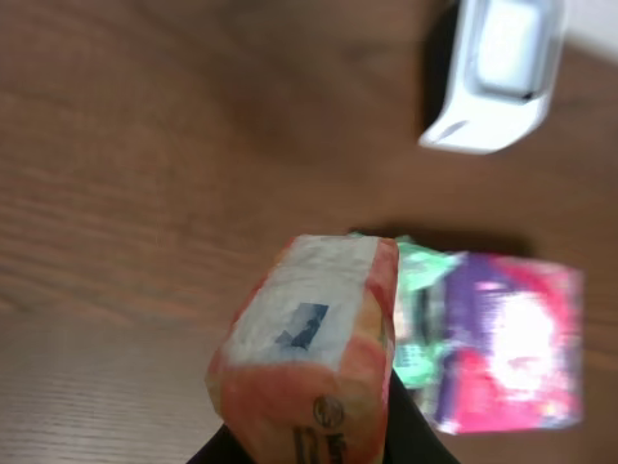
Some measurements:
Do you think the small orange-white packet @ <305, 347> or the spot at <444, 115> is closer to the camera? the small orange-white packet @ <305, 347>
between the spot at <567, 65> and the spot at <31, 320> which is further from camera the spot at <567, 65>
What's the depth to the spot at <207, 54>? In centimetres, please. 33.0 centimeters
dist the small orange-white packet @ <305, 347> to the spot at <444, 115>? In centimetres, please. 30.1 centimeters
How much depth separates the spot at <529, 19> from the spot at <524, 435>? In centimetres, please. 5.2 centimeters
The spot at <37, 48> is how far from the camera? In centimetres, please. 29.9 centimeters
